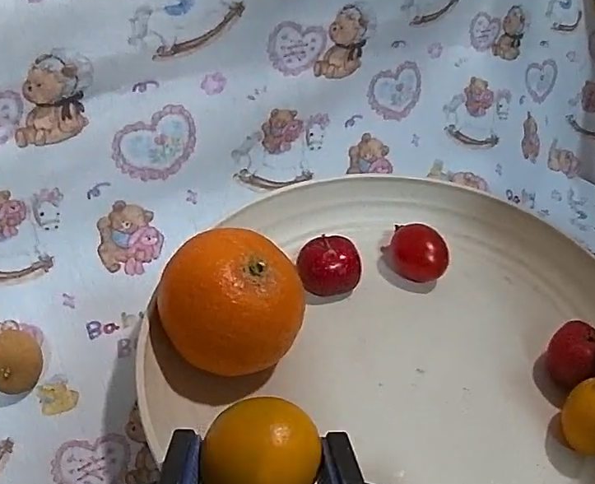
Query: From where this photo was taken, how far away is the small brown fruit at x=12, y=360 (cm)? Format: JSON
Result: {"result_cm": 15.9}
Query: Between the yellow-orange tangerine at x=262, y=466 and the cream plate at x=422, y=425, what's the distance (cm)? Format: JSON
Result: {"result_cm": 8.2}
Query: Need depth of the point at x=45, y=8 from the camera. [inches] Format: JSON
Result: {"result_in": 5.8}
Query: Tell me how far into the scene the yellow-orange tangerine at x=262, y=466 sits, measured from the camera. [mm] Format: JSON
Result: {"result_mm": 96}
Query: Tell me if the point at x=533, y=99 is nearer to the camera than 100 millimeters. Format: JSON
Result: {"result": false}
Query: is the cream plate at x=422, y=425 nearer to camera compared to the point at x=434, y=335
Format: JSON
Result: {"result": true}
